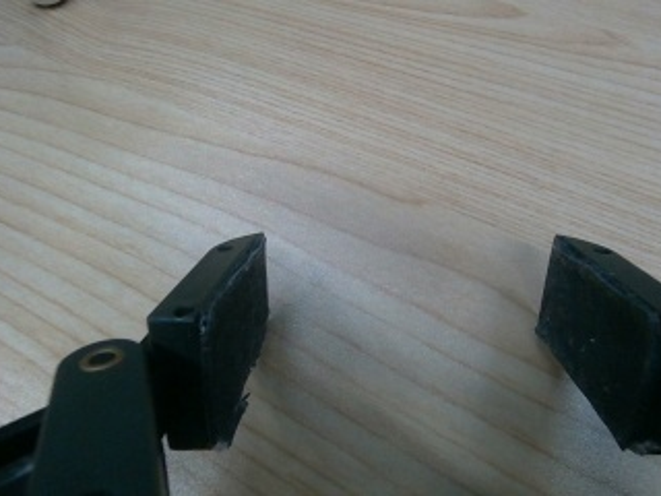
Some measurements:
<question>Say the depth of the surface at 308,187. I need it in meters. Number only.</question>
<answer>0.13</answer>
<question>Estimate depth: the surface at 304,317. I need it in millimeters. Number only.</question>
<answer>108</answer>
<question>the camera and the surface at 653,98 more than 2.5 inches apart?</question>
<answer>Yes.</answer>
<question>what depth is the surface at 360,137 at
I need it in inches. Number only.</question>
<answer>5</answer>
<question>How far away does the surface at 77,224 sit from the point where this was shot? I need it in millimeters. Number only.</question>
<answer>125</answer>
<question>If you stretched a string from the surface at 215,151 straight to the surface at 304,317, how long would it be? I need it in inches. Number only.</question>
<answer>2</answer>
